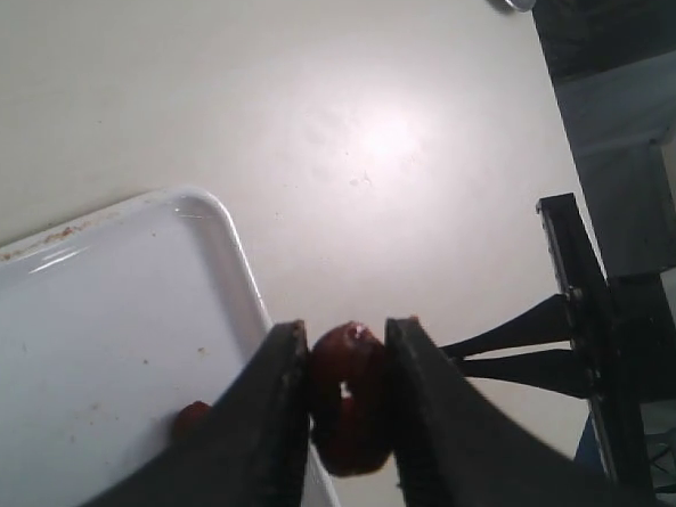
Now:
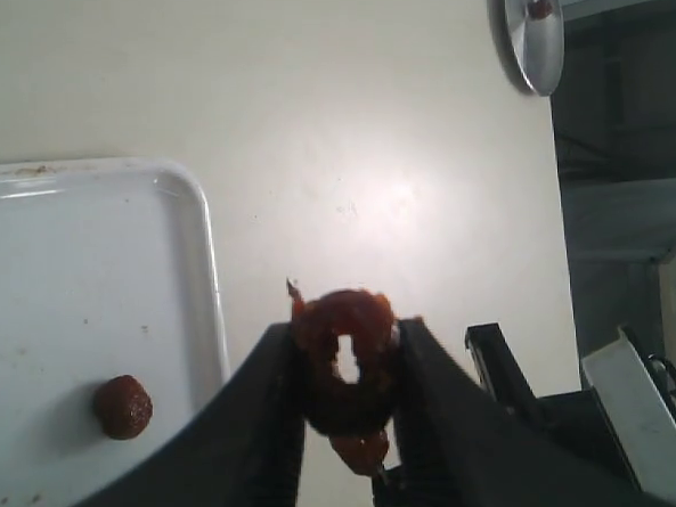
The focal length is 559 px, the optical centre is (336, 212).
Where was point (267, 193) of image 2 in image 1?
[282, 187]
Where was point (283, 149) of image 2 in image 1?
[287, 139]
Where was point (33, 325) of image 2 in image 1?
[99, 378]
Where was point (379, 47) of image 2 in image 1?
[357, 4]
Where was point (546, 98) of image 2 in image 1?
[528, 12]
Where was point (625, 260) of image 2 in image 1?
[626, 146]
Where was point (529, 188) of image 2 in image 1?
[528, 107]
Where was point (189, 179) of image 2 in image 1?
[208, 198]
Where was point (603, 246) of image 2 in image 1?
[603, 137]
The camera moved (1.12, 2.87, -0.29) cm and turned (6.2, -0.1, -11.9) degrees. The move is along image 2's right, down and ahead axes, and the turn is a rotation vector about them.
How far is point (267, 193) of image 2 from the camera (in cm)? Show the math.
Same point in image 1: (282, 187)
Lens distortion: small
Without the rotation = (282, 187) rotated by (-6.2, 0.1, 11.9) degrees = (283, 237)
Parallax in y = 237 - 193 = 44 px
Pixels from centre = 237 - 212 = 25 px
Depth = (focal length * move down - pixels from centre * move ahead) / parallax = (559 * 2.87 - 25 * (-0.29)) / 44 = (1604.33 - (-7.25)) / 44 = 1611.58 / 44 = 36.6 cm
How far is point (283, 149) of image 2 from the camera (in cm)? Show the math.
Same point in image 1: (287, 139)
Lens distortion: small
Without the rotation = (287, 139) rotated by (-6.2, 0.1, 11.9) degrees = (298, 191)
Parallax in y = 191 - 149 = 42 px
Pixels from centre = 191 - 212 = -21 px
Depth = (focal length * move down - pixels from centre * move ahead) / parallax = (559 * 2.87 - (-21) * (-0.29)) / 42 = (1604.33 - 6.09) / 42 = 1598.24 / 42 = 38.1 cm
